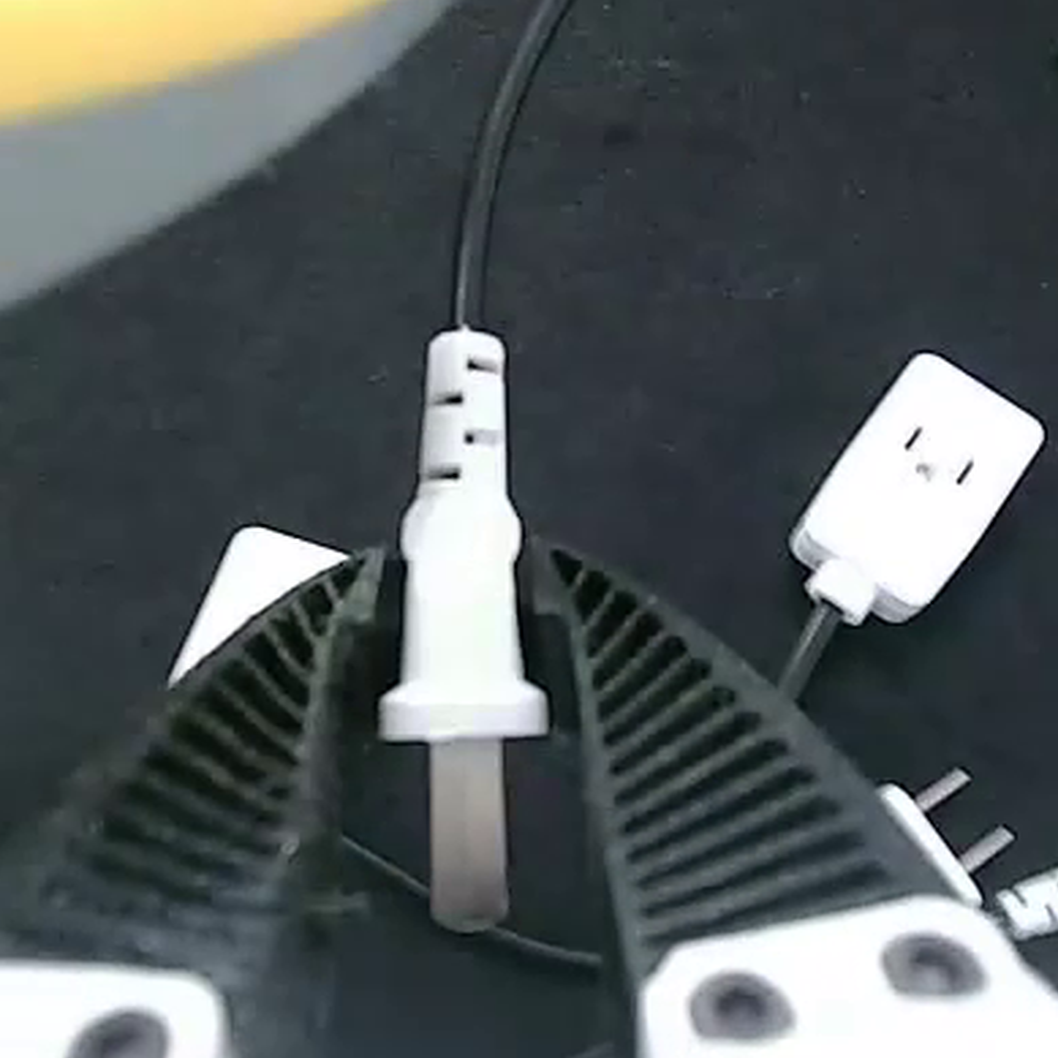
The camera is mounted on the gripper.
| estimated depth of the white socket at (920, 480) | 243 mm |
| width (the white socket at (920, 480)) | 30 mm |
